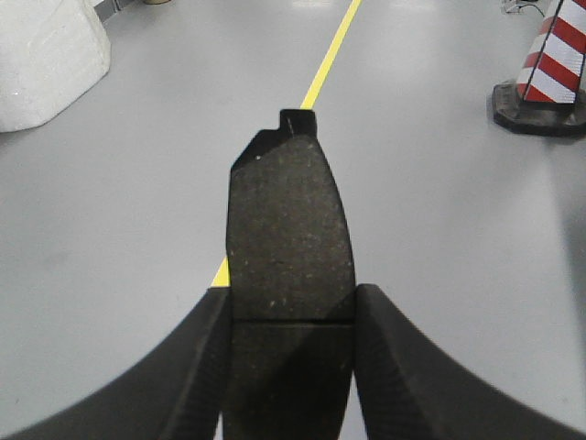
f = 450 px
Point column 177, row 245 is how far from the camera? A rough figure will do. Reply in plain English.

Roughly 1.5m.

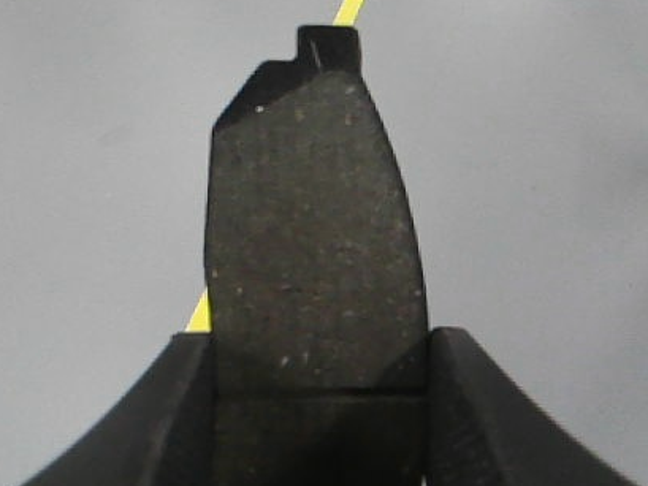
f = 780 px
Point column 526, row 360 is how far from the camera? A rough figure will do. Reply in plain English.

Roughly 1.3m.

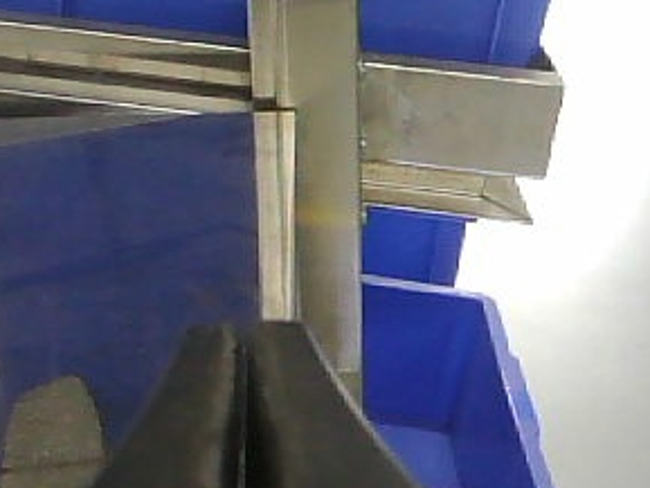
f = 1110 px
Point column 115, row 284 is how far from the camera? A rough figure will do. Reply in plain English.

Roughly 0.5m.

